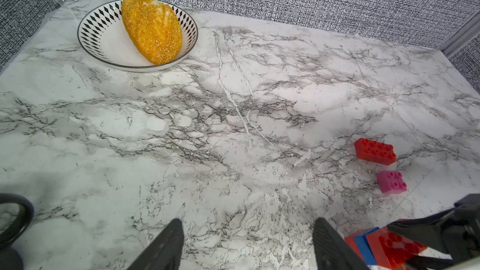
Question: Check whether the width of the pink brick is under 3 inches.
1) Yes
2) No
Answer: 1

